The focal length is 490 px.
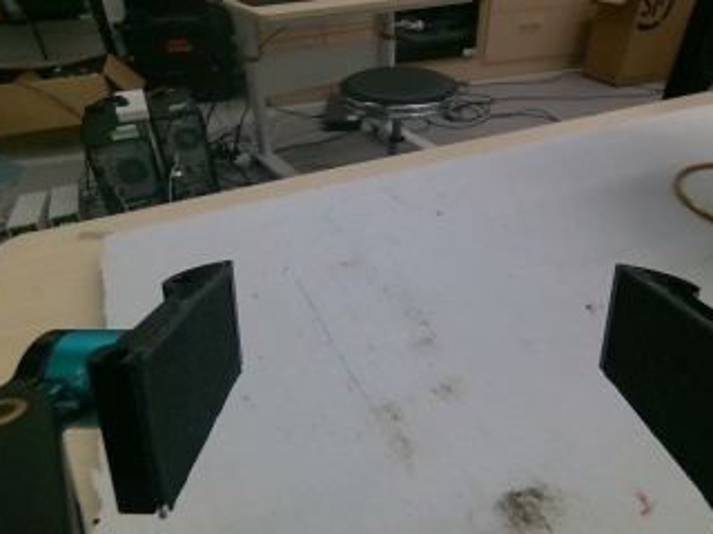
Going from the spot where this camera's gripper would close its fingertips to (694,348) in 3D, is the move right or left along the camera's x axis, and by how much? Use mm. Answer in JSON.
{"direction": "right", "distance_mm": 40}

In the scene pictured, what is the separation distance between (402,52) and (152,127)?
1.629 meters

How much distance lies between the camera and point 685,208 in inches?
16.86

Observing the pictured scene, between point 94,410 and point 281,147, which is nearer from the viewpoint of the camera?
point 94,410

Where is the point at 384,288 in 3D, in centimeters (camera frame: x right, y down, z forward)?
(2.1, 1.5, 35.2)

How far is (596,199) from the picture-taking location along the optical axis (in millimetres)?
445

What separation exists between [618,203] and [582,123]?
21.2 centimetres

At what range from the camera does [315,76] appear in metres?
1.889

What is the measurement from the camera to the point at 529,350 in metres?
0.298

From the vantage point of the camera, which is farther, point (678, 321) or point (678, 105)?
point (678, 105)

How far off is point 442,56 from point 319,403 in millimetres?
2792

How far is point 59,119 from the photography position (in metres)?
2.117

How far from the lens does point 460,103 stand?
2564 millimetres

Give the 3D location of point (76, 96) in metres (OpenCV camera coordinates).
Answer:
(-1.186, -0.725, 2.088)

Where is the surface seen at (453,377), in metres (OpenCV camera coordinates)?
(0.058, 0.065, 0.284)

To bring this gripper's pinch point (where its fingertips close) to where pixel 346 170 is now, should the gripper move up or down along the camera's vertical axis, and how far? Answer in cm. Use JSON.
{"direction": "up", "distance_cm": 11.2}

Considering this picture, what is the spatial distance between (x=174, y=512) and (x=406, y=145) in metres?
1.949

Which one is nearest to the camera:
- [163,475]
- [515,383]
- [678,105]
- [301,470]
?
[163,475]

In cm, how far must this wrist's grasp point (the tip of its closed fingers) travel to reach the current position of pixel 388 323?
21.1

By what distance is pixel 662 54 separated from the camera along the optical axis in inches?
107.27

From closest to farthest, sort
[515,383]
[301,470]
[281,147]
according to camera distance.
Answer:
1. [301,470]
2. [515,383]
3. [281,147]

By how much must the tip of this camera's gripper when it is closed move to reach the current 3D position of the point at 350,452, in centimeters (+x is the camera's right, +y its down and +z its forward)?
(-1.7, 8.8, 13.5)

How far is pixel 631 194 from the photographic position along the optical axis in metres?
0.451

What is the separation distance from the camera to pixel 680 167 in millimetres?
495

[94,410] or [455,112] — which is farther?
[455,112]

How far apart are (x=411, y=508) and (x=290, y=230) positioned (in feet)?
0.838

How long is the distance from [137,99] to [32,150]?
1.013m
